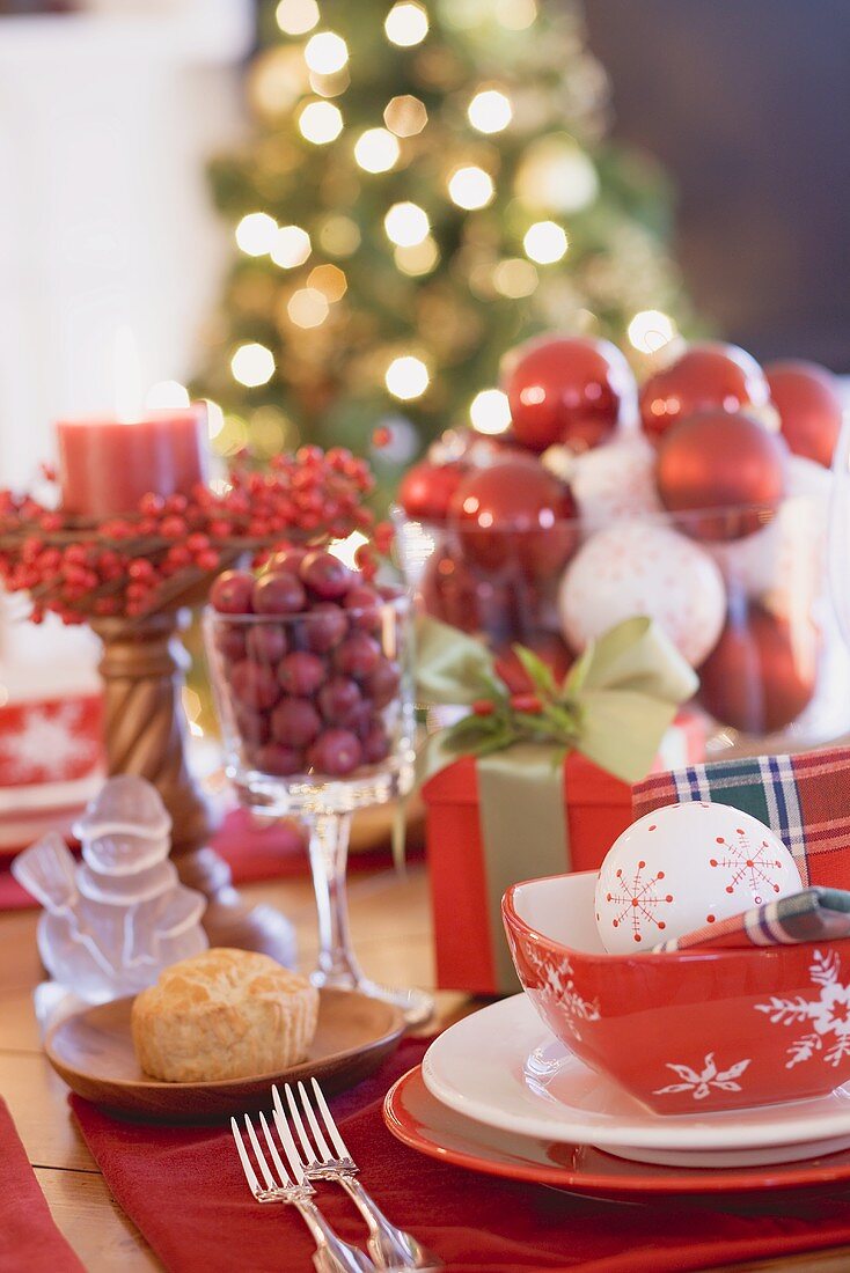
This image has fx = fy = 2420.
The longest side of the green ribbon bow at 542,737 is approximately 173 mm.
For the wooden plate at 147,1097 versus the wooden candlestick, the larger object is the wooden candlestick.
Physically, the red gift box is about 148 mm in length.
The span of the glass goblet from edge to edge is 79 mm.
